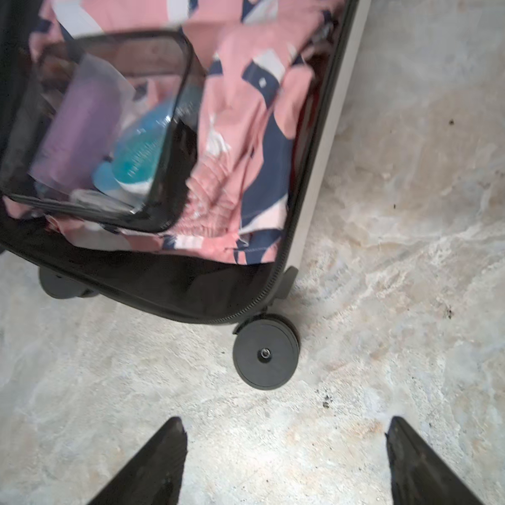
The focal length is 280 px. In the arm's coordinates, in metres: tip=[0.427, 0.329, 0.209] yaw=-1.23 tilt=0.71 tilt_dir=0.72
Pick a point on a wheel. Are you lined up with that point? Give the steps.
Wheel: pixel (267, 341)
Going straight down, the gripper lands at: (334, 364)
Offset right in the image ≈ -0.052 m
Offset up in the image ≈ 0.022 m
Image right, in the arm's axes = (cos(yaw), sin(yaw)) = (cos(-1.23), sin(-1.23)) = (0.334, -0.942)
Image up, in the arm's axes = (-sin(yaw), cos(yaw)) = (0.942, 0.334)
Move = offset right × image right + offset up × image up = -0.052 × (0.334, -0.942) + 0.022 × (0.942, 0.334) = (0.003, 0.056) m
New position = tip + move = (0.427, 0.329) + (0.003, 0.056) = (0.430, 0.385) m
Length of the move = √(0.003² + 0.056²) = 0.056 m
Lined up (within 0.02 m)? 0.056 ≥ 0.02, so no
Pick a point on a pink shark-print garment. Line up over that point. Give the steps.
Pink shark-print garment: pixel (250, 39)
Going straight down, the gripper lands at: (334, 364)
Offset right in the image ≈ -0.036 m
Offset up in the image ≈ 0.218 m
Image right, in the arm's axes = (cos(yaw), sin(yaw)) = (cos(-1.23), sin(-1.23)) = (0.334, -0.942)
Image up, in the arm's axes = (-sin(yaw), cos(yaw)) = (0.942, 0.334)
Move = offset right × image right + offset up × image up = -0.036 × (0.334, -0.942) + 0.218 × (0.942, 0.334) = (0.193, 0.107) m
New position = tip + move = (0.427, 0.329) + (0.193, 0.107) = (0.620, 0.436) m
Length of the move = √(0.193² + 0.107²) = 0.221 m
Already lined up (within 0.02 m)? 0.221 ≥ 0.02, so no
